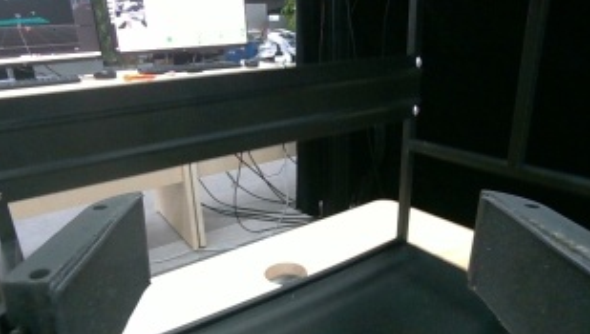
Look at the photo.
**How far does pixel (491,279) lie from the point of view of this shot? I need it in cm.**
9.4 cm from the camera.

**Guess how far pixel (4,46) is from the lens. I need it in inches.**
Close to 59.5 in.

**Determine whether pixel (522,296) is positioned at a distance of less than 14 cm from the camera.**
yes

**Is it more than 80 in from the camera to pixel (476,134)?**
no

